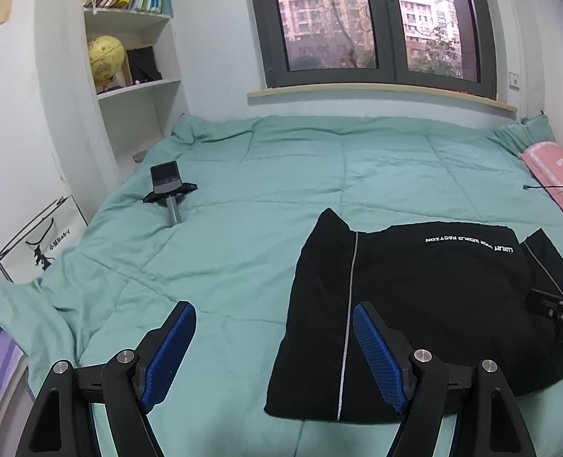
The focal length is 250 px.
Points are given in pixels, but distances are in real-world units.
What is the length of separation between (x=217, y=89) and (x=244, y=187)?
63.1 centimetres

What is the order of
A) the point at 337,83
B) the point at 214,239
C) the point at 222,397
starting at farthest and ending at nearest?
the point at 337,83 → the point at 214,239 → the point at 222,397

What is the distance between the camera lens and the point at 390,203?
542 millimetres

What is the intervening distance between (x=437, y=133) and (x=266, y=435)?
1135 millimetres

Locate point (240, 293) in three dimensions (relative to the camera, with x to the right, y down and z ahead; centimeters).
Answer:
(-6.7, 10.5, 38.9)

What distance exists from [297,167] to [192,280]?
476mm

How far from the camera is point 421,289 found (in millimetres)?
266

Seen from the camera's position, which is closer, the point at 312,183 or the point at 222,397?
the point at 222,397

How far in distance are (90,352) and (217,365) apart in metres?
0.244

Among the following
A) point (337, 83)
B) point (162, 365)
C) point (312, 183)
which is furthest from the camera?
point (337, 83)

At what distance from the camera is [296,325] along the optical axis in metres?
0.264

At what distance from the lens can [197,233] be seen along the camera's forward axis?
543 millimetres

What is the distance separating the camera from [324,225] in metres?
0.383

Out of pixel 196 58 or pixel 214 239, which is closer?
pixel 214 239

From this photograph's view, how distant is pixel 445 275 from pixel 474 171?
63.3cm

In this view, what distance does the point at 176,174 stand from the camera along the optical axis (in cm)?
66.2

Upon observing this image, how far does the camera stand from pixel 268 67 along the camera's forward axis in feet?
3.252

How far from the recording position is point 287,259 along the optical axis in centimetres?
44.2

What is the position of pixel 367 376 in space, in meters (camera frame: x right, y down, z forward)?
(0.086, 0.145, 0.204)

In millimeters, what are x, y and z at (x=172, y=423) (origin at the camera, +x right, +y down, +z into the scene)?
(-131, 235, 211)

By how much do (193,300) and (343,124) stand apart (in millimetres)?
870

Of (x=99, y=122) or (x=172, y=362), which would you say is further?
(x=99, y=122)

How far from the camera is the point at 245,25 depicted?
31.85 inches
